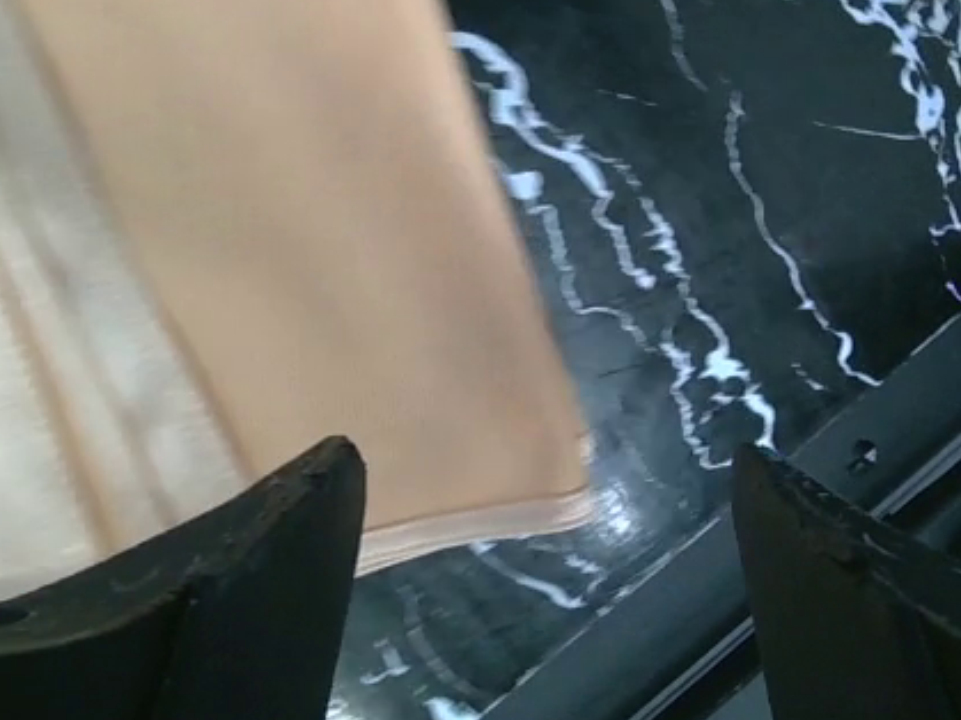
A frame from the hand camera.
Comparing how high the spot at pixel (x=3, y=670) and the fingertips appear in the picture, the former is lower.
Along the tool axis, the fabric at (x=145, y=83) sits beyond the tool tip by 8 cm.
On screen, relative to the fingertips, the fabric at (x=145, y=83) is higher.
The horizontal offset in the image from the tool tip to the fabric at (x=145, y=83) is 9 cm to the left.
